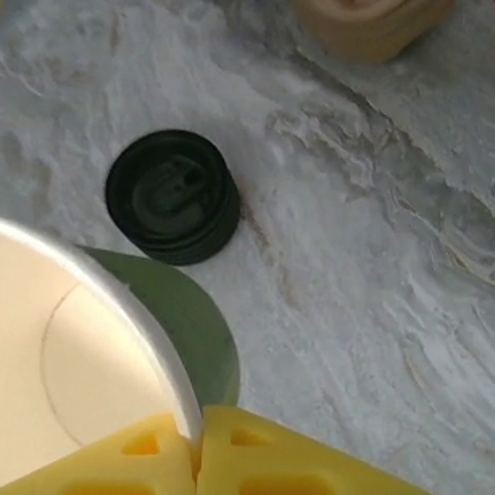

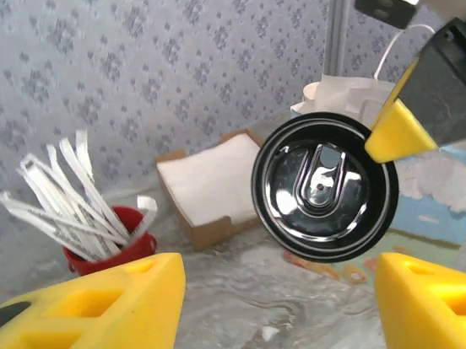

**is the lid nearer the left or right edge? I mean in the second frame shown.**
right

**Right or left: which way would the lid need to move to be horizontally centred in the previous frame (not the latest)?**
right

